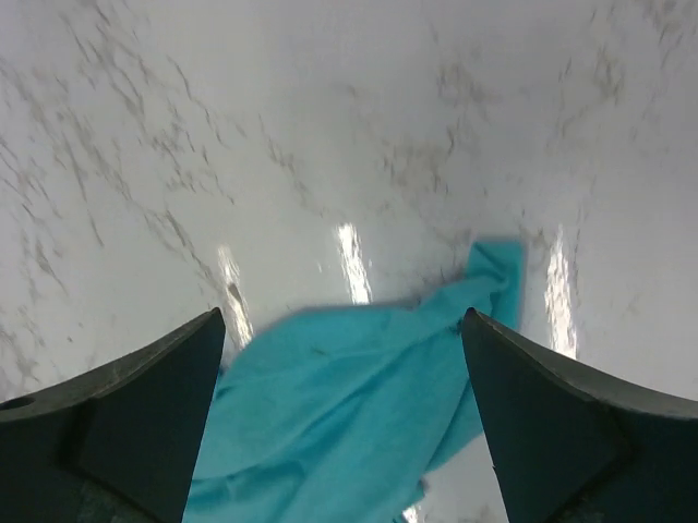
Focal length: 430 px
Which sits in front relative to the camera, the point at (549,159) or the point at (285,457)? Use a full sentence.
=> Between the point at (549,159) and the point at (285,457), the lens is nearest to the point at (549,159).
In the actual world, the point at (349,106) is how far from the point at (93,132)? Use a full sentence.
=> Going straight from the point at (349,106) to the point at (93,132) covers 19.3 centimetres.
Out of the point at (153,74) and the point at (349,106), which one is the farther away? Use a full sentence.
=> In terms of distance to the camera, between the point at (153,74) and the point at (349,106) the larger belongs to the point at (153,74).
I want to know how far the point at (458,429) is from the camera. Use a full sentence.
=> The z-distance from the camera to the point at (458,429) is 25.1 centimetres.
Is the gap between the camera and the point at (93,132) smaller than 70 centimetres? (yes/no)
=> Yes
Checking: how far is the point at (477,23) from my camera right now? Use a full sentence.
=> The point at (477,23) sits 20.1 centimetres from the camera.
distance from the point at (285,457) to the point at (153,74)? Use a full sentence.
=> From the point at (285,457) to the point at (153,74) it is 26.8 centimetres.
